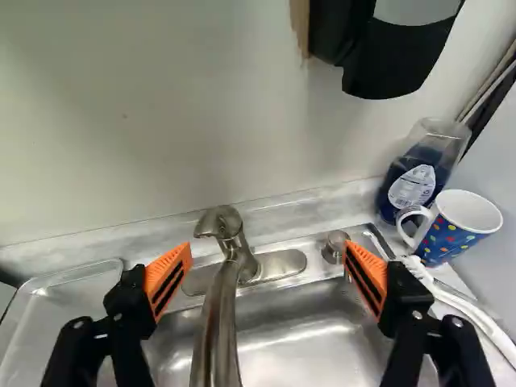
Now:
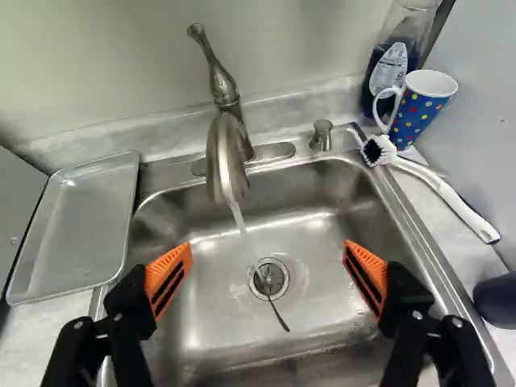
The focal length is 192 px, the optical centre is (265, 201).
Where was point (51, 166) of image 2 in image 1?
[22, 273]
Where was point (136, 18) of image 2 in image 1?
[128, 143]
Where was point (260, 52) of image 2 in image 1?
[267, 166]
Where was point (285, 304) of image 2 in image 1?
out of view
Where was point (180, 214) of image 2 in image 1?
[166, 333]
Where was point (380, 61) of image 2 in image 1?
[401, 178]
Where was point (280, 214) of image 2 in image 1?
[288, 325]
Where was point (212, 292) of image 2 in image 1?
out of view
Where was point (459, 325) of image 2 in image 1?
on the gripper
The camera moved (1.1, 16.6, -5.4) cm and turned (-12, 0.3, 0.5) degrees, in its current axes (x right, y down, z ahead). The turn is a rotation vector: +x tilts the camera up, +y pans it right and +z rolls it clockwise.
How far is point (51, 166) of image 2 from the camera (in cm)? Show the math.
Match in image 1: (22, 273)
Lens distortion: too large to triangulate
Depth by eye ≈ 47.3 cm
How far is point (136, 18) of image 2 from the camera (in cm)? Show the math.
Match in image 1: (128, 143)
Lens distortion: too large to triangulate
Depth by eye ≈ 30.8 cm
